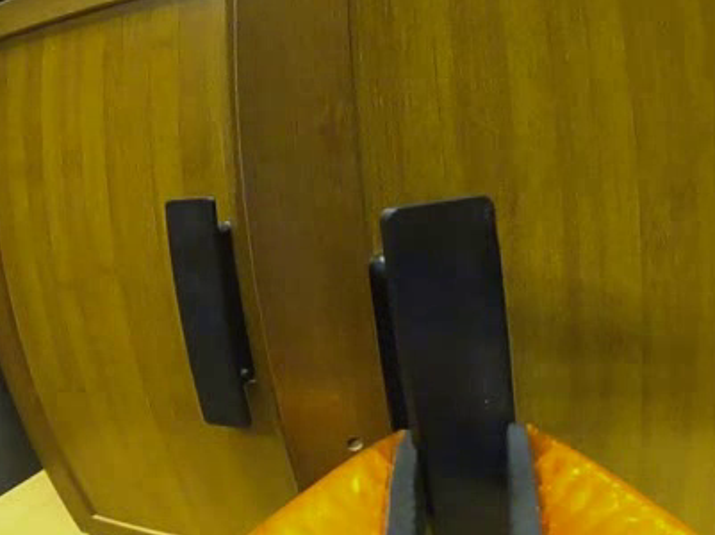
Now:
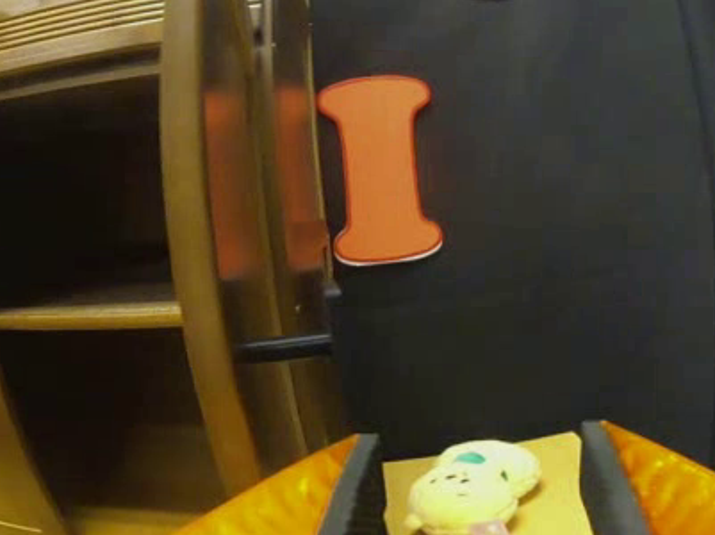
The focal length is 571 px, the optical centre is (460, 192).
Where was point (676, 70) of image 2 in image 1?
out of view
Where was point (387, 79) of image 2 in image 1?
out of view
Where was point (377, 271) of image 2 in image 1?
hidden
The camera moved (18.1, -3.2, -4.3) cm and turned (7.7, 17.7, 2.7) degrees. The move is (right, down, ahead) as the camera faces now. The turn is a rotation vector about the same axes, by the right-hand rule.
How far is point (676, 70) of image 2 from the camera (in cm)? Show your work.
Match in image 1: out of view, so can't triangulate
Estimated depth ~ 100.7 cm
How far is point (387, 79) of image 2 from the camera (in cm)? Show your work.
Match in image 1: out of view, so can't triangulate
Estimated depth ~ 90.4 cm
